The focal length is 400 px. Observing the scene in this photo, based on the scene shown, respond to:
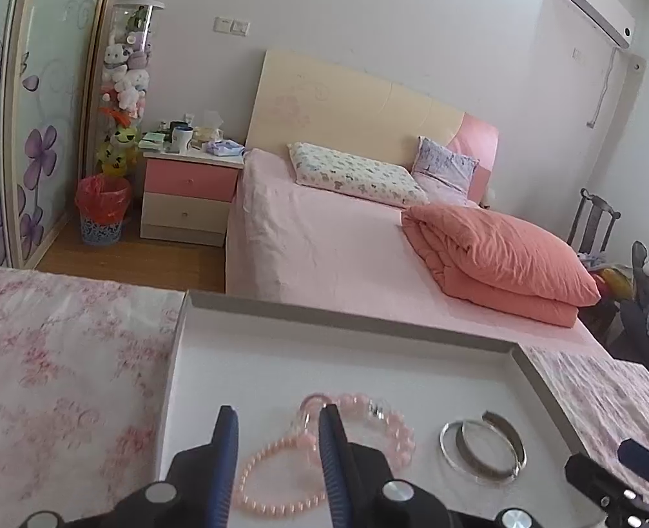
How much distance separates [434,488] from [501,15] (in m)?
2.614

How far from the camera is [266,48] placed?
1.809 m

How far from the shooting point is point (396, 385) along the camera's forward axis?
0.302 m

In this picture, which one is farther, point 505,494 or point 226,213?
point 226,213

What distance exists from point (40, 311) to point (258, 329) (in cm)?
17.7

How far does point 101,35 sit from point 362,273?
66.86 inches

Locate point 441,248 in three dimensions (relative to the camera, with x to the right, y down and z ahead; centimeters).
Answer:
(41.0, -6.1, 134.7)

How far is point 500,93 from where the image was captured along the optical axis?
2172 mm

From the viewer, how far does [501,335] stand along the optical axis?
1.115m

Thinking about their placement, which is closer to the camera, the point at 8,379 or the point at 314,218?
the point at 8,379

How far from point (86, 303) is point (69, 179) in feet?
5.967

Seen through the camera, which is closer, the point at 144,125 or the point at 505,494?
the point at 505,494

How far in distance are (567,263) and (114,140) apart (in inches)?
78.76

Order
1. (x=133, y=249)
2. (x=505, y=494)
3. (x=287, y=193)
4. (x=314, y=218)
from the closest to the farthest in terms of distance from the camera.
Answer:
(x=505, y=494), (x=314, y=218), (x=287, y=193), (x=133, y=249)

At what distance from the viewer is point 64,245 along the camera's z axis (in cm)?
154.9

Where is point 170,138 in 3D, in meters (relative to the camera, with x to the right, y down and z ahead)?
(-0.726, -0.631, 1.764)

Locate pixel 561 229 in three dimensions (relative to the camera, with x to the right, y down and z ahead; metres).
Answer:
(1.930, -0.346, 2.814)

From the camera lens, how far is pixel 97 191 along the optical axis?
1.582 meters

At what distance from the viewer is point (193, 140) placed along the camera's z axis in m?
1.787

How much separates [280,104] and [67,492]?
6.527 ft

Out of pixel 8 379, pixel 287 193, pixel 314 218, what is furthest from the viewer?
pixel 287 193

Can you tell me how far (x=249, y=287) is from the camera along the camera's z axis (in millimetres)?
1098

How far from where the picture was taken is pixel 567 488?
24.8cm
